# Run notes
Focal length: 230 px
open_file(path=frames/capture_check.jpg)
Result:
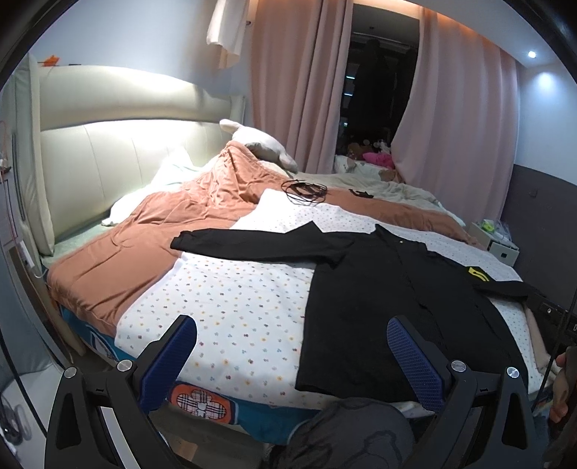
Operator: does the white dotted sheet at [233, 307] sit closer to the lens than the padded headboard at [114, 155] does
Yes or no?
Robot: Yes
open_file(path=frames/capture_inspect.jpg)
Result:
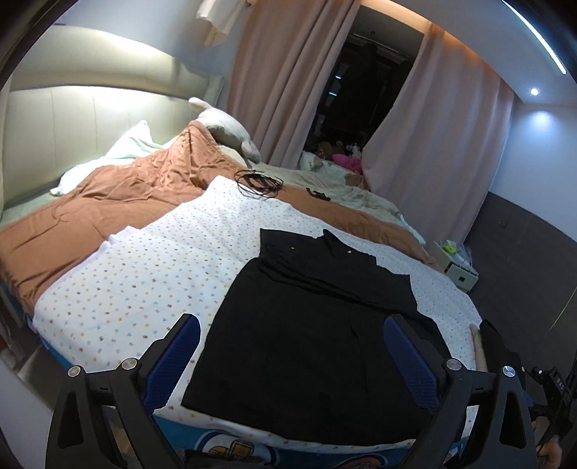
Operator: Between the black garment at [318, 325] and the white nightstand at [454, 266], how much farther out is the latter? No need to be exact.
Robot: About 100cm
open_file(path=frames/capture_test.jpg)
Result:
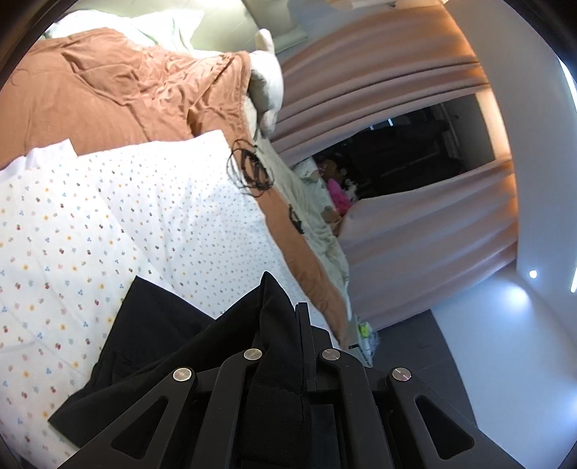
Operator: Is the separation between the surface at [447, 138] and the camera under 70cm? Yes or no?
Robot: No
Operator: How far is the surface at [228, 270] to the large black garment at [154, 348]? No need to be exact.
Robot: About 31cm
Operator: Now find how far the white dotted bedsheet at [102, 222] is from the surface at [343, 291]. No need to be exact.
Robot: About 123cm
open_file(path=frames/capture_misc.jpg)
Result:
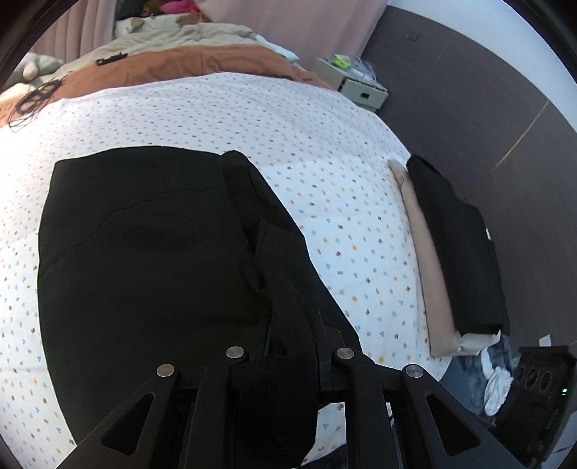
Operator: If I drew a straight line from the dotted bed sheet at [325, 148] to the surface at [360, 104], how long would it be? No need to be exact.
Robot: About 118cm
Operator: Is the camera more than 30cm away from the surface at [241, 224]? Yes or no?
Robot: No
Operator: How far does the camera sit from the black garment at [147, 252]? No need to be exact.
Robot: About 17cm
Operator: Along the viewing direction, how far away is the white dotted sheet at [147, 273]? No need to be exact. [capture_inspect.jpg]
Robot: About 39cm
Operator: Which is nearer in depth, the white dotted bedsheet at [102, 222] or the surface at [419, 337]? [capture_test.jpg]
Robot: The white dotted bedsheet at [102, 222]
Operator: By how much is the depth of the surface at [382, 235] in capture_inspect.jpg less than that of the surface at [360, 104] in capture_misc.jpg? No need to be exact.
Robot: 28cm
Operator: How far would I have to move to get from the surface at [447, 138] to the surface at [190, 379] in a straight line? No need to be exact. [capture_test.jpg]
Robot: About 273cm
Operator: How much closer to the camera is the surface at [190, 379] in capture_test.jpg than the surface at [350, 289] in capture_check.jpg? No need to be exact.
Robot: 43cm
